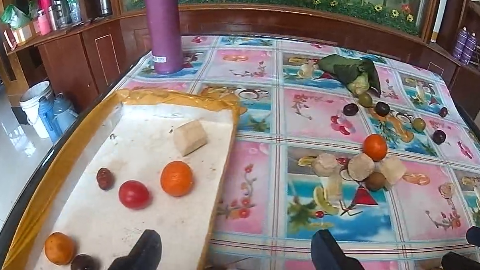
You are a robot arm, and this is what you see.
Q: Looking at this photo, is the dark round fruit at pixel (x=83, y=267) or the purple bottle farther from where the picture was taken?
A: the purple bottle
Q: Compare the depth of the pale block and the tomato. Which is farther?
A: the pale block
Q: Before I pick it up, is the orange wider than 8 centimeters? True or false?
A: false
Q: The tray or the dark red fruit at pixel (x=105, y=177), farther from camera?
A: the dark red fruit
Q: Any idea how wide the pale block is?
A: about 3.9 centimeters
